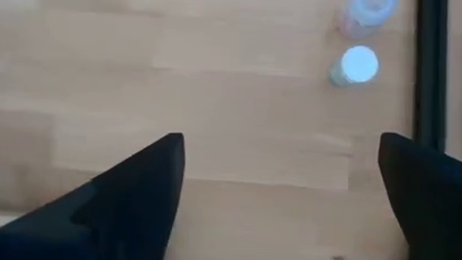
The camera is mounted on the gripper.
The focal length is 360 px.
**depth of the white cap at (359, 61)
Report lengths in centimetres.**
26.0 cm

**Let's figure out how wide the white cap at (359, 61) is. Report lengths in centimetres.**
2.8 cm

